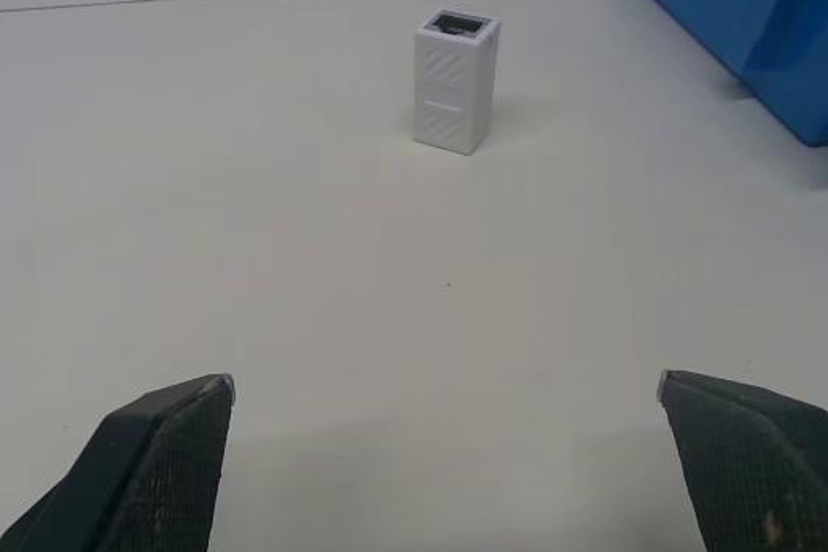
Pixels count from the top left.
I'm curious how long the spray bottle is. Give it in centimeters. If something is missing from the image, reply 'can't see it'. can't see it
